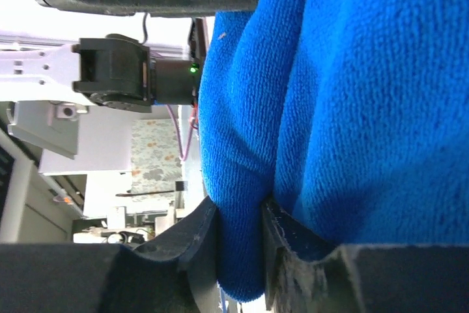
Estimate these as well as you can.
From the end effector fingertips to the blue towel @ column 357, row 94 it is 9.0 cm.
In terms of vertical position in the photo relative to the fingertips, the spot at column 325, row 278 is further down.
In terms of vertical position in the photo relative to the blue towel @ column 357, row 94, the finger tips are further down.
